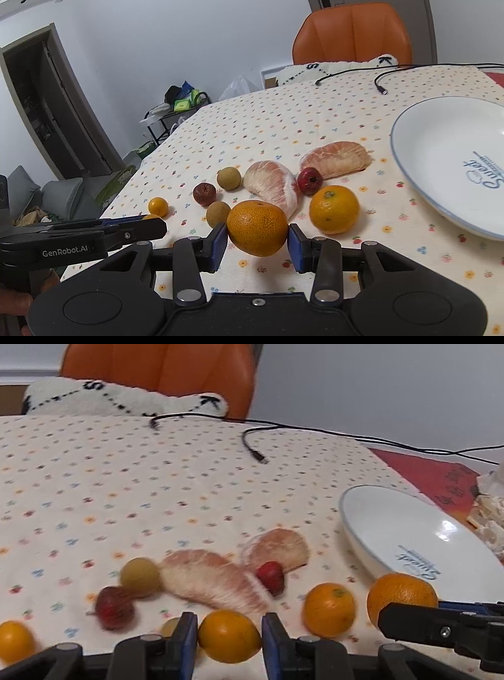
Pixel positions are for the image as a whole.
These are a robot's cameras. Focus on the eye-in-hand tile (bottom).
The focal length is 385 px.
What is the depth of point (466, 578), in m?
0.364
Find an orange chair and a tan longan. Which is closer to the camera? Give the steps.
Orange chair: pixel (163, 352), depth ≈ 89.9 cm
Tan longan: pixel (140, 577), depth ≈ 24.2 cm
Depths: 24.2 < 89.9
Closer: tan longan
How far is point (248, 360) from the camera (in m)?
0.875
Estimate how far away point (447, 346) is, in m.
0.939
